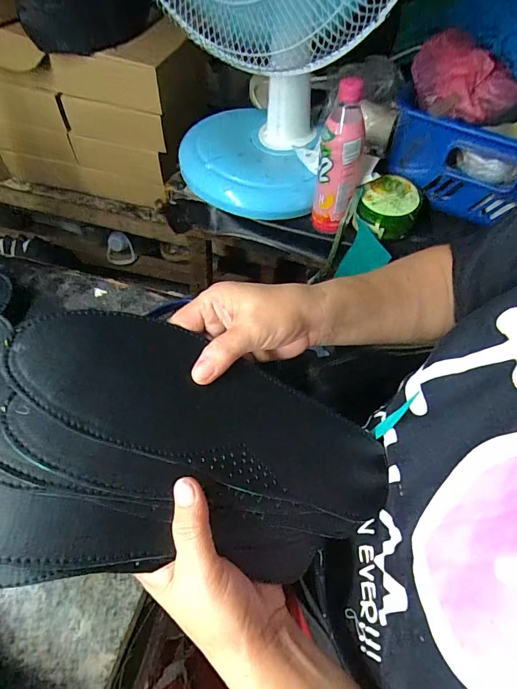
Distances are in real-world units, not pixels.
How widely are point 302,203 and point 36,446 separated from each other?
562 mm

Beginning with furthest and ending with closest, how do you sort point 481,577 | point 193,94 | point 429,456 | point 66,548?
point 193,94 > point 429,456 > point 66,548 > point 481,577

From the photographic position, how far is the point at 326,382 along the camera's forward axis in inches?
19.07

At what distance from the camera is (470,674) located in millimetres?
163

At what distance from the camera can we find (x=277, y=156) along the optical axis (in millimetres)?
693

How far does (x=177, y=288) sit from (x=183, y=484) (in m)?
1.01

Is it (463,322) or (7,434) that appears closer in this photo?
(7,434)

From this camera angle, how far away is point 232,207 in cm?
65.5

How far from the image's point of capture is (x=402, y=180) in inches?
25.21

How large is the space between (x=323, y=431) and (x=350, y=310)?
0.330ft

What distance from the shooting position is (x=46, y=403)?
0.759ft

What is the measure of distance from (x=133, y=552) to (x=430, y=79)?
71.2 centimetres

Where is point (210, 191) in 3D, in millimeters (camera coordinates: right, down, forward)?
(-79, -252, 661)

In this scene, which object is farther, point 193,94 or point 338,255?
point 193,94

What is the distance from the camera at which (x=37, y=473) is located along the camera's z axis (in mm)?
216

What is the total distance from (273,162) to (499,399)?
60.0cm

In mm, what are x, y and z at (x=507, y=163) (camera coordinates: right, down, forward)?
(346, -250, 548)

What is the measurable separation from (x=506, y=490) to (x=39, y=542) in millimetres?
241

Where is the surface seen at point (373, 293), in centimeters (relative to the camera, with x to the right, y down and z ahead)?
(9.8, -4.2, 33.0)

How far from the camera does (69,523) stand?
0.688 feet

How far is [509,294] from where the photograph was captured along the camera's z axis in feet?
0.73

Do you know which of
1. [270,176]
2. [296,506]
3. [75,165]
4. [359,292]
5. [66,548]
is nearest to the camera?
[66,548]

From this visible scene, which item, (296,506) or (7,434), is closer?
(7,434)
